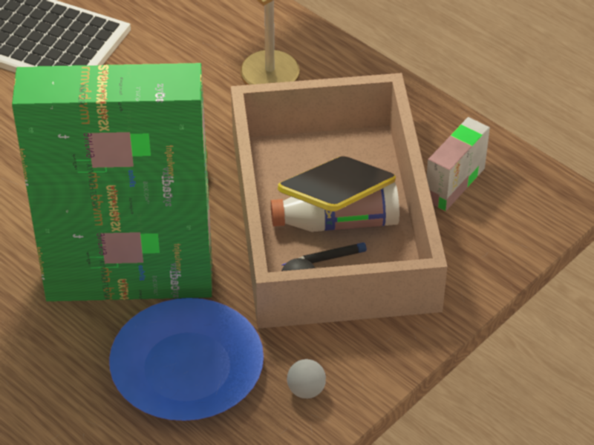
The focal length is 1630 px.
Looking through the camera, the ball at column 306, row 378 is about 165 centimeters away.
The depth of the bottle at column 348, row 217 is 180 centimeters.
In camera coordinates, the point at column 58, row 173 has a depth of 162 centimeters.
